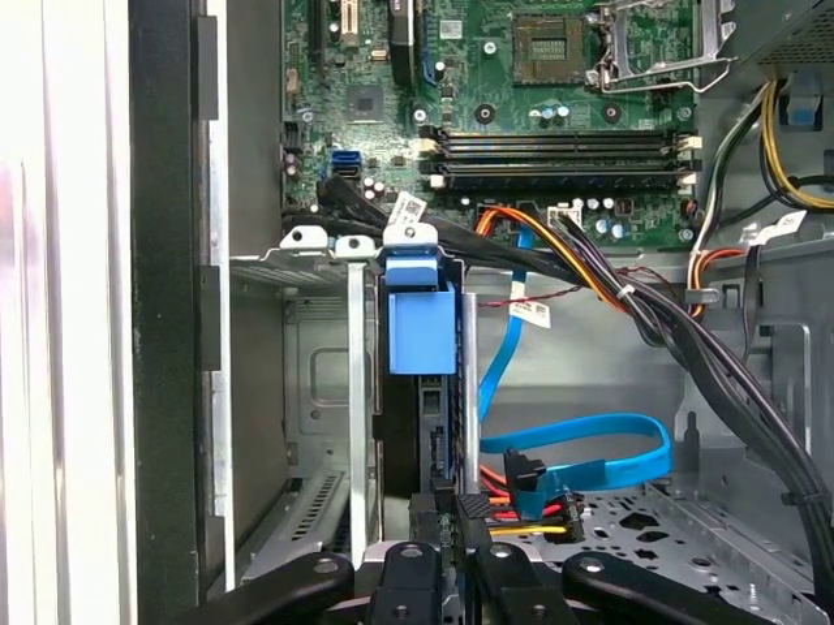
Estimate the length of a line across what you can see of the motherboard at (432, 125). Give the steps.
Physical size ≈ 24.1 cm
Edges: (283, 125), (693, 125)
Size in the image = 693 − 283 = 410 px
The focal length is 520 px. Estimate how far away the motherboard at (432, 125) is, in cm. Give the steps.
Depth = focal length × physical size / size in the image = 520 × 24.1 / 410 = 30.6 cm
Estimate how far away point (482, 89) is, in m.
0.305
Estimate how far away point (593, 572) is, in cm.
10.5
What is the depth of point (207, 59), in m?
0.154
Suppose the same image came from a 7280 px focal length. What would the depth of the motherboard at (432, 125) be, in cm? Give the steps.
Depth = focal length × physical size / size in the image = 7280 × 24.1 / 410 = 427.9 cm
